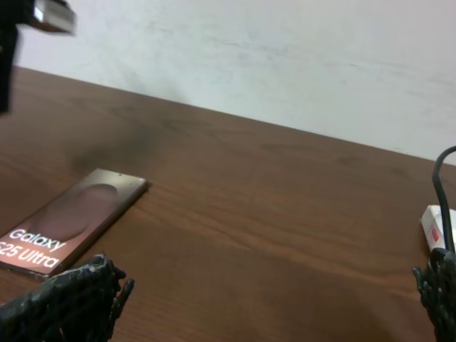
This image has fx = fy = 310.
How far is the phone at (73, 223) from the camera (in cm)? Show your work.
Physical span ≈ 15.5 cm
Opposite edges: (10, 269), (137, 177)
Span in pixels = √((137 − 10)² + (269 − 177)²) = 157 px
Distance = focal length × physical span / span in pixels = 310 × 15.5 / 157 = 30.6 cm
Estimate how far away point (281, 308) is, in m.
0.266
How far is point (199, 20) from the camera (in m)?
0.559
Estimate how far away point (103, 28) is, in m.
0.615
